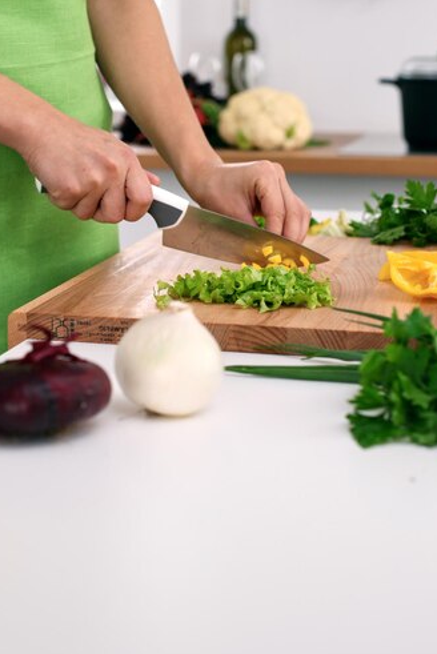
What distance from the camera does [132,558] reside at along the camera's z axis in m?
0.67

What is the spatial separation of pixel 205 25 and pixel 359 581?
3223 millimetres

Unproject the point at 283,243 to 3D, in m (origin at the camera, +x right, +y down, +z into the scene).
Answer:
(0.07, -0.09, 1.31)

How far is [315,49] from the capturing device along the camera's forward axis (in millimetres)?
3582

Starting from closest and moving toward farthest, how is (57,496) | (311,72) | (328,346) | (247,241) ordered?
(57,496) < (328,346) < (247,241) < (311,72)

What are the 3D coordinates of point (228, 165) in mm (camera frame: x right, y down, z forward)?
(13, -205, 1511)

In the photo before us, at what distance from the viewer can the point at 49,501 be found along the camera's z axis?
75cm

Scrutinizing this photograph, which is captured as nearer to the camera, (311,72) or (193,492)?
(193,492)

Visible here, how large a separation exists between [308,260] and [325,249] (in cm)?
18

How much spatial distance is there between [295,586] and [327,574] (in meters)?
0.02

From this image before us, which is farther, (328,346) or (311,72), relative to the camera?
(311,72)

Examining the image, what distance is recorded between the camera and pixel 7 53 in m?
1.37

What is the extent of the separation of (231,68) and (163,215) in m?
2.46

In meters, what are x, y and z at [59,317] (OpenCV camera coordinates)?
(-0.15, -0.01, 1.15)

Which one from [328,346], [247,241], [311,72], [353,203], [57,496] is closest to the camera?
[57,496]

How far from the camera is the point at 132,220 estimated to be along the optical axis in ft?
4.04

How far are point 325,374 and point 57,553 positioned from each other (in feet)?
1.13

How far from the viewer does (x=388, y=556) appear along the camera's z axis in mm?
685

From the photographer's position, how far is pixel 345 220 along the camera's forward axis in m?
1.65

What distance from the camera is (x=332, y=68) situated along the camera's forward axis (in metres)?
3.58

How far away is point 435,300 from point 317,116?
2.50m

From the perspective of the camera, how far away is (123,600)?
0.63 m

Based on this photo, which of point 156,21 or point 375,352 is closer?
point 375,352
